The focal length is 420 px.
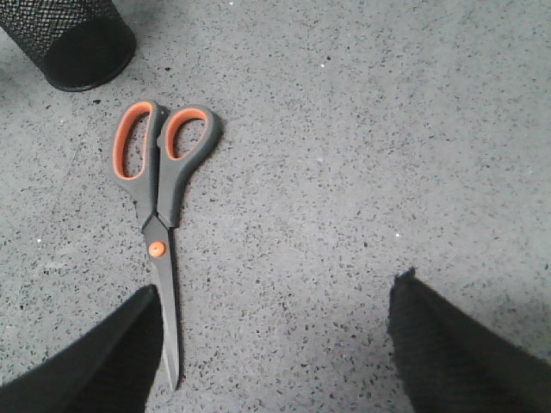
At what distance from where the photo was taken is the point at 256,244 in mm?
260

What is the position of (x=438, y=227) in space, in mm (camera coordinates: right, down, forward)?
(93, 17, 245)

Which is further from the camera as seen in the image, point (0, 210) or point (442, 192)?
point (0, 210)

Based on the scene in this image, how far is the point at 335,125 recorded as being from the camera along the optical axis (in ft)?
0.956

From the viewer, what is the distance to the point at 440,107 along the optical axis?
28.3cm

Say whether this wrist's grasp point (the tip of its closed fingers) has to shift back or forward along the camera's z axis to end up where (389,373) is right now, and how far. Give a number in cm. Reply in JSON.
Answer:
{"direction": "forward", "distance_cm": 9.8}

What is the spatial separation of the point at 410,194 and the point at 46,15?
0.279m

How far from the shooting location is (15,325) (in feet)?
0.858

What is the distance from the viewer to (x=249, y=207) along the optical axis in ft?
0.895

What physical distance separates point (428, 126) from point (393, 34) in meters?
0.089

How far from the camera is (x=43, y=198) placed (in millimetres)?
303

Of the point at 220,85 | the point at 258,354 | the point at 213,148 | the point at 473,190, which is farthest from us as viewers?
the point at 220,85

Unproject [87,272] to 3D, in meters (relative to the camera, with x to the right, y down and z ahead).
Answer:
(-0.122, 0.048, 0.270)

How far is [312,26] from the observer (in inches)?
13.42

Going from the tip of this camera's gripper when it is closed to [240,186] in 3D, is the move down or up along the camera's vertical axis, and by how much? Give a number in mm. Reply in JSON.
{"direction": "up", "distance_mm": 39}

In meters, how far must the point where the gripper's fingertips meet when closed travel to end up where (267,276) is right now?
0.133

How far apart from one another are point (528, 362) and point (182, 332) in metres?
0.202

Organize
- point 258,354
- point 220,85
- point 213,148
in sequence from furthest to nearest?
point 220,85 > point 213,148 > point 258,354

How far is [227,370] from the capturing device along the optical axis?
22.9 cm

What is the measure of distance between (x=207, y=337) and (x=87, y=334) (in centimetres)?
15.9

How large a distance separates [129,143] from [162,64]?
0.078 m

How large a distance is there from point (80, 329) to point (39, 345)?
0.026 metres

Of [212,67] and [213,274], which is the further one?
[212,67]

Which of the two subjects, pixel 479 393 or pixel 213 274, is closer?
pixel 479 393

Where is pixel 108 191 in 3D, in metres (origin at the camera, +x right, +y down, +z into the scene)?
(-0.119, -0.004, 0.298)

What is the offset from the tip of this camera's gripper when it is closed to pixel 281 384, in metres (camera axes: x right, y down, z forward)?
(0.001, 0.066, 0.104)

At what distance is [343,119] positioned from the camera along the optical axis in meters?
0.292
